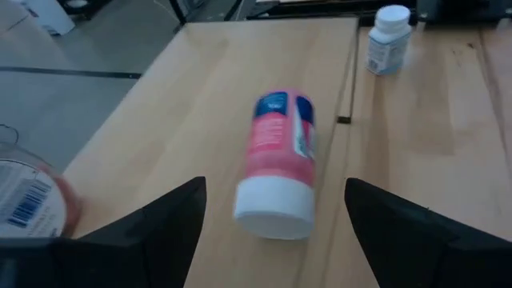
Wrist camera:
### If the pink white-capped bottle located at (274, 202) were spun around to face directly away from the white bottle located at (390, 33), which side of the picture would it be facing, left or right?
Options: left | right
left

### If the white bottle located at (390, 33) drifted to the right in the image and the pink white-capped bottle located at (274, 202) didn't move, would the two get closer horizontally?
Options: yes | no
no

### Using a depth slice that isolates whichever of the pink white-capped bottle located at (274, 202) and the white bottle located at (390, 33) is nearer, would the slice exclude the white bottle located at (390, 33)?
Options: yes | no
yes

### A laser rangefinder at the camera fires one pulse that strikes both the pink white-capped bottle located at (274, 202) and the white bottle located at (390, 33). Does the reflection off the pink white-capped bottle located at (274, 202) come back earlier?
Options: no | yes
yes

